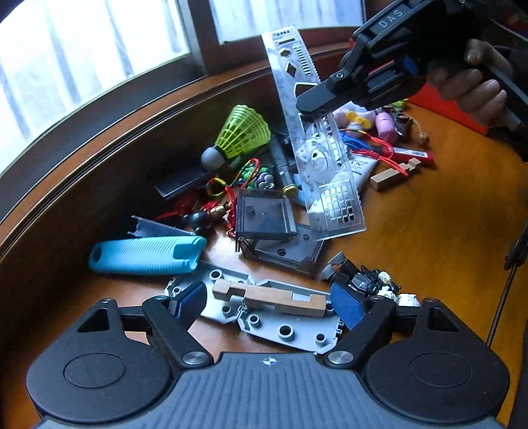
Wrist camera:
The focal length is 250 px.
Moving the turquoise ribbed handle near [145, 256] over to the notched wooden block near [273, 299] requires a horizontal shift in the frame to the right.
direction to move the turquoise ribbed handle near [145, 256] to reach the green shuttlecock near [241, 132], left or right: right
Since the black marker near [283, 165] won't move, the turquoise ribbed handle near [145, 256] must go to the right in the image to meet it.
